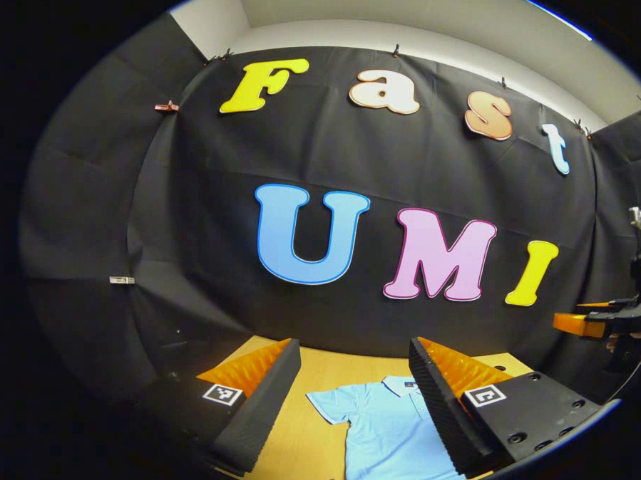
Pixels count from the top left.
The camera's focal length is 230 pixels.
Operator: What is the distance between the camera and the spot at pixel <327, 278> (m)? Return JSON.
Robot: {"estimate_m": 0.656}
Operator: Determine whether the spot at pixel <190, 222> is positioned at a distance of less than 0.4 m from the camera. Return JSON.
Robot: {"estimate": false}
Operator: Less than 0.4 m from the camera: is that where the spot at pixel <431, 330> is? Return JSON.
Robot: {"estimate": false}
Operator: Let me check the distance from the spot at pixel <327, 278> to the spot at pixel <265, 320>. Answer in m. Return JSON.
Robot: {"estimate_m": 0.312}
